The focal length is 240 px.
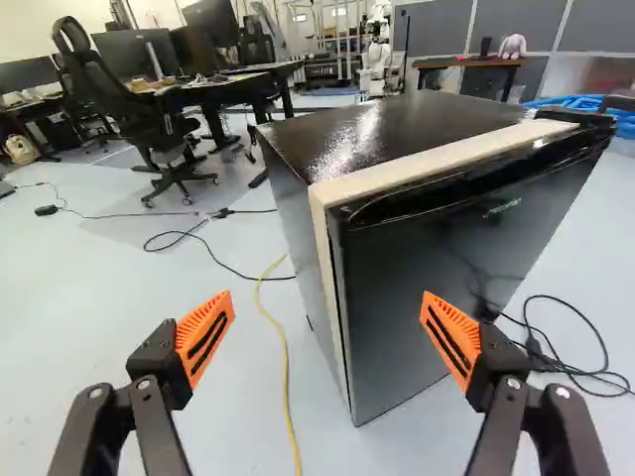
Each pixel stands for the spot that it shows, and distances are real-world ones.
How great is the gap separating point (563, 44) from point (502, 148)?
358.5 centimetres

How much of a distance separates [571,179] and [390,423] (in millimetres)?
780

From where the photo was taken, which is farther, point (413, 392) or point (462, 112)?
point (413, 392)

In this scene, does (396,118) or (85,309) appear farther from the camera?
(85,309)

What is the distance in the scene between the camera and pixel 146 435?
0.084m

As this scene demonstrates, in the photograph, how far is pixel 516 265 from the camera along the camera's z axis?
0.471m

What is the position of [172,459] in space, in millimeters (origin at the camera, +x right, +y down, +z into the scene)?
(-53, 72, 78)

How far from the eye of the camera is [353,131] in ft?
1.341

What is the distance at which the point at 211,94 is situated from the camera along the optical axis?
1379 millimetres

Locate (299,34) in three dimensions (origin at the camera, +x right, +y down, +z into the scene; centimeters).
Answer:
(-66.6, -502.1, 548.0)

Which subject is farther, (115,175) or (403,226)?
(115,175)

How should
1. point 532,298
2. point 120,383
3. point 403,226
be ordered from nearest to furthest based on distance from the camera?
point 403,226 < point 120,383 < point 532,298

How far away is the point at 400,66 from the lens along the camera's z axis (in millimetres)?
2677

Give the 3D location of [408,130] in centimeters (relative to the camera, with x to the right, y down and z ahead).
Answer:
(13.2, -19.2, 38.5)

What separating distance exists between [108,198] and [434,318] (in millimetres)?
3043

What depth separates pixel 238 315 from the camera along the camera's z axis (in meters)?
1.097

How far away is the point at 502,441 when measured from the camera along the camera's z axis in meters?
0.083

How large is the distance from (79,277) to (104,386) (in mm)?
1936

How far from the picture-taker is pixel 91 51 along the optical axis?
4.324 ft

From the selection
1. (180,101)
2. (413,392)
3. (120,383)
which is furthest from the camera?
(180,101)

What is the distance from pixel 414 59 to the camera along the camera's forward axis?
2689 mm

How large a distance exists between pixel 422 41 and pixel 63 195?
421.9 centimetres

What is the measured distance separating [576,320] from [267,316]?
1290mm
